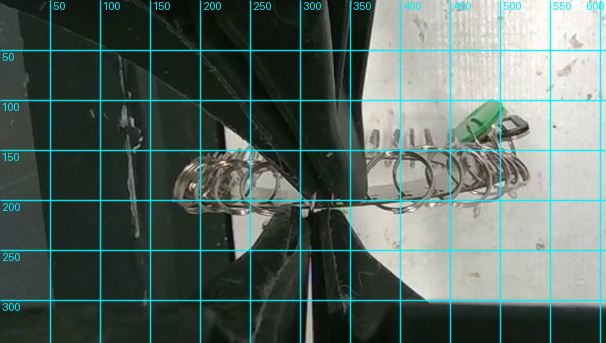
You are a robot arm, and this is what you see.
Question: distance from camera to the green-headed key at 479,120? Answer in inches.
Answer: 12.1 inches

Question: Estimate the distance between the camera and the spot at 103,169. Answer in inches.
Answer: 14.2 inches

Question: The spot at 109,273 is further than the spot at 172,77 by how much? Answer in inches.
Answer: 10.4 inches

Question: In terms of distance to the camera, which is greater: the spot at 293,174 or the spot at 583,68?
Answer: The spot at 583,68

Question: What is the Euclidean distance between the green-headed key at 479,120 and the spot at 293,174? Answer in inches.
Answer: 7.9 inches

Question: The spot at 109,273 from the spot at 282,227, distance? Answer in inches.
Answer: 11.4 inches

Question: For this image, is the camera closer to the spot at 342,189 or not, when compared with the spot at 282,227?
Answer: No

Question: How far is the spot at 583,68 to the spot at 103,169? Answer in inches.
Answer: 12.2 inches

